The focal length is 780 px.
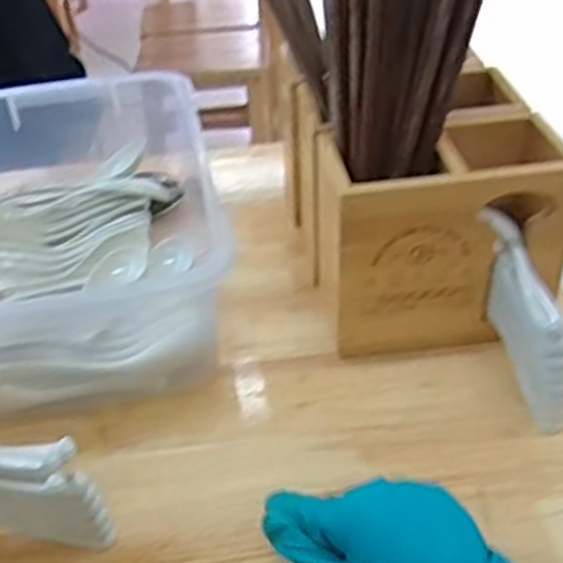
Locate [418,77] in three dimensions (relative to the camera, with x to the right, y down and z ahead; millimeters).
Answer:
(90, -134, 533)

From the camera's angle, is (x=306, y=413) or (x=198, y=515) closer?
(x=198, y=515)

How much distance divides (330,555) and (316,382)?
20.0 centimetres

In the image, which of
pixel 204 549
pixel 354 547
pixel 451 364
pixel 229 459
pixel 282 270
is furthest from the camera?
pixel 282 270

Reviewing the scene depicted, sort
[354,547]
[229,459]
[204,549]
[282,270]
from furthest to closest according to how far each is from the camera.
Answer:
[282,270], [229,459], [204,549], [354,547]

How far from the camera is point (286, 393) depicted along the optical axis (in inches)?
22.69

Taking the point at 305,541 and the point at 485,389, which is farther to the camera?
the point at 485,389

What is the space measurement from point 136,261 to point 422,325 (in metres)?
0.23

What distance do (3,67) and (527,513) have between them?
1297 mm

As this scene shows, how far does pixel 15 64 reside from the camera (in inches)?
57.45

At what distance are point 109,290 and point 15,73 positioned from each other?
1.09 meters

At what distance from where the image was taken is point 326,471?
1.705ft

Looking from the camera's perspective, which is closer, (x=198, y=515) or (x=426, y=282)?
(x=198, y=515)

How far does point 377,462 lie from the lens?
0.52 m

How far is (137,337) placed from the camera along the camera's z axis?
21.49 inches

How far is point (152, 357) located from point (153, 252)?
128mm

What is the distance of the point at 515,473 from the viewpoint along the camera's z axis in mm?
507

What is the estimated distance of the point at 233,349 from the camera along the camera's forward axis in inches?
24.01

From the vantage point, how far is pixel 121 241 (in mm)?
665

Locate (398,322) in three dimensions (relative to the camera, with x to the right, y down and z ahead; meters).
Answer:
(0.088, 0.031, 0.595)

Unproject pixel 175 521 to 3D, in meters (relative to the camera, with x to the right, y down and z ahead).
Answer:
(-0.069, 0.155, 0.495)

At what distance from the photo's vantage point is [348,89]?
0.55 m

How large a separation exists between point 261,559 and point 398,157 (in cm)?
28.5
